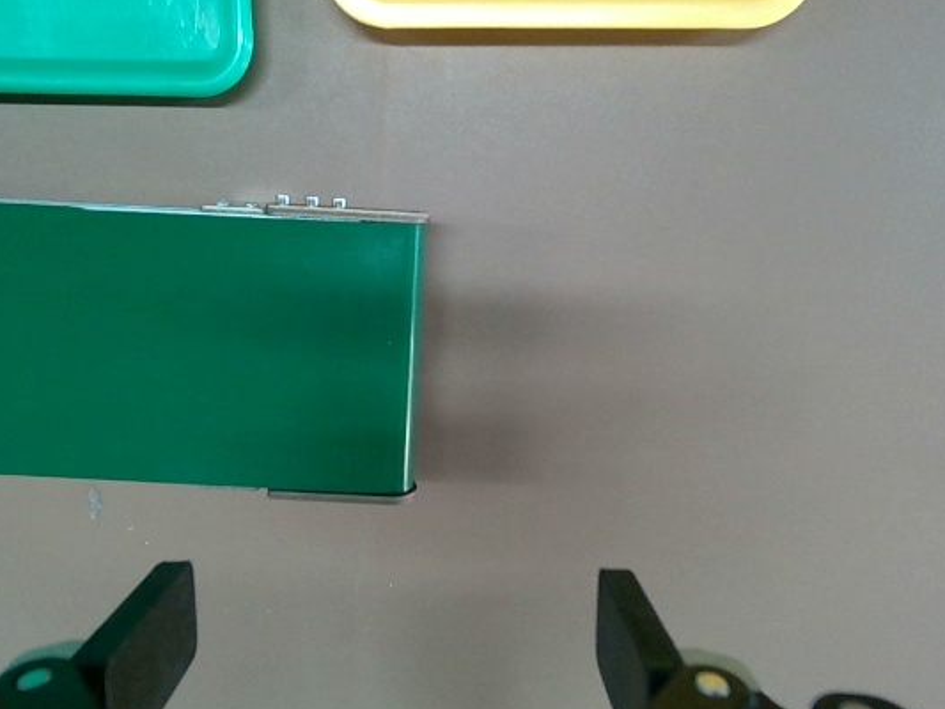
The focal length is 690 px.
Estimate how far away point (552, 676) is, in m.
0.493
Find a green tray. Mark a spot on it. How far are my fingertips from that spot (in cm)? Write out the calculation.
Where the fingertips would meet: pixel (402, 584), depth: about 16.4 cm
Green tray: pixel (153, 344), depth: about 35.8 cm
Ahead = object depth - fingertip depth = 35.8 - 16.4 = 19.4 cm
Right of the fingertips: about -14.3 cm
Down from the fingertips: about -5.4 cm
Straight-line distance = sqrt(ahead^2 + right^2 + down^2) = sqrt(19.4^2 + (-14.3)^2 + (-5.4)^2) = 24.7 cm
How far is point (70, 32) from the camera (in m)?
0.386
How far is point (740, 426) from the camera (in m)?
0.446
